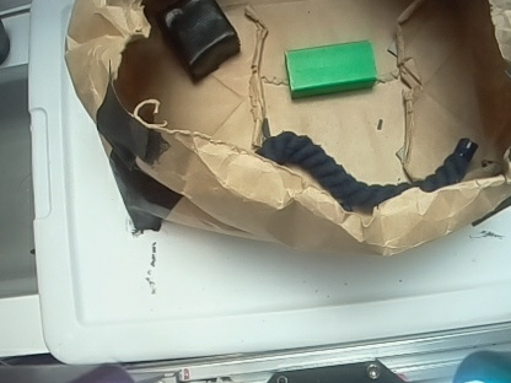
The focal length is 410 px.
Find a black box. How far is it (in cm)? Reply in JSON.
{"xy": [199, 31], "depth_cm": 27.3}
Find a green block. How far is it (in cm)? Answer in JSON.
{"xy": [332, 69], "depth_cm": 27.8}
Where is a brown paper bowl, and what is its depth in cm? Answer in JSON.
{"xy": [317, 222], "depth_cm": 17.8}
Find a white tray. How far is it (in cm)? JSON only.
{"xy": [317, 301], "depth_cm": 28.5}
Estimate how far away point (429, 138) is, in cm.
28.8
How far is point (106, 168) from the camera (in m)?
0.294
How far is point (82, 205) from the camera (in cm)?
29.2
